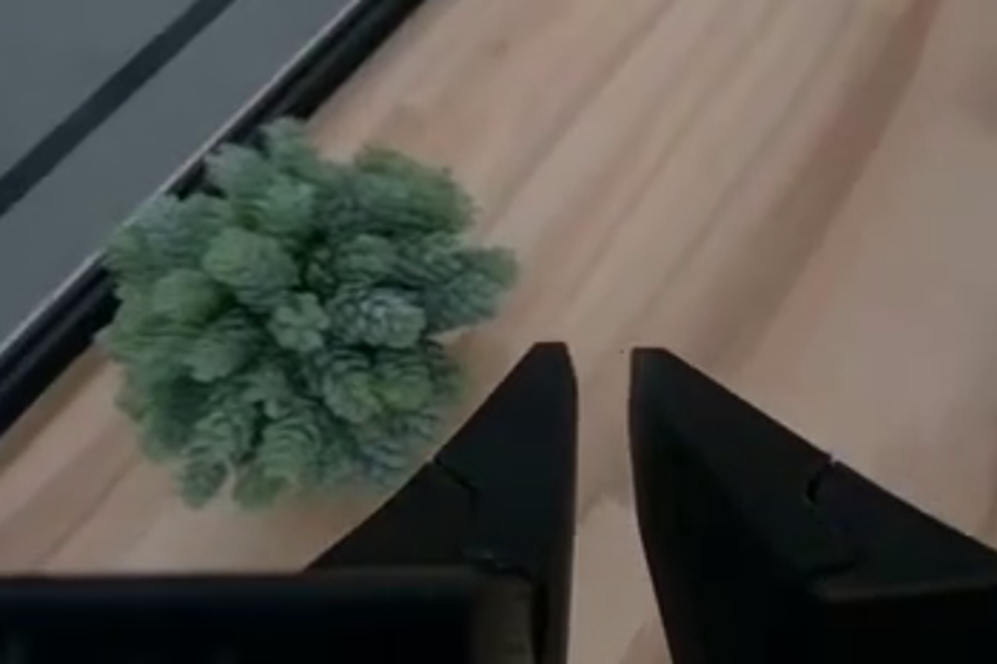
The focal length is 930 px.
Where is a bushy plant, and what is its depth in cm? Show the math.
Location: (303, 272)
Edge pixels: (145, 443), (463, 193)
Apparent size = √((463 - 145)² + (443 - 193)²) = 405 px
Physical size ≈ 14.9 cm
Depth = focal length × physical size / apparent size = 930 × 14.9 / 405 = 34.2 cm
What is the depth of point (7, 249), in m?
1.577
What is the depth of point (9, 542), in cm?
40.5
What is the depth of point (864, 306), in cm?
42.5
